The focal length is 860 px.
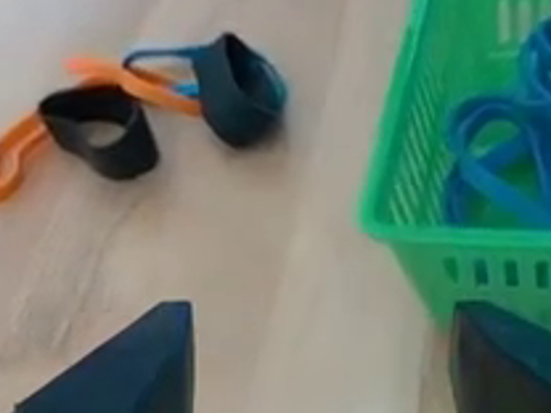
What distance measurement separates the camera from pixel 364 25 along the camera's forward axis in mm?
355

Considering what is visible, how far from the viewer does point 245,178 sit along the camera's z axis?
1.009 ft

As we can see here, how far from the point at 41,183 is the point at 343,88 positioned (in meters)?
0.12

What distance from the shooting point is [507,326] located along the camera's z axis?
0.10 m

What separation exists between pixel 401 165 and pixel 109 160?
0.13 meters

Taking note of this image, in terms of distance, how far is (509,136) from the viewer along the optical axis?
27.0 centimetres

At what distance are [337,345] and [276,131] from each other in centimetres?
10.0

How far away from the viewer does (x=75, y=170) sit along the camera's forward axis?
1.090ft

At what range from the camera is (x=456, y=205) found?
0.812ft

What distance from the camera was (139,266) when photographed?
29.0 cm

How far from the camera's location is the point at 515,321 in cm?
9.9

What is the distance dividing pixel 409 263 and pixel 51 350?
0.13m

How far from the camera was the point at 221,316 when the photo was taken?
267 millimetres

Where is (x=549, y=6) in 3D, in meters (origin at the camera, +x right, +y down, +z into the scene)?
(0.095, -0.070, 0.301)

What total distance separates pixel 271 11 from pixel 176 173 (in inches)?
3.93

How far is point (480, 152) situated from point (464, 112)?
0.045 feet

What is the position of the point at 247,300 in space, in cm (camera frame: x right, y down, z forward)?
(-0.9, 2.9, 26.9)

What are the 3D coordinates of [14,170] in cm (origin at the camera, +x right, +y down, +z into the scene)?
(-10.2, -1.4, 33.3)
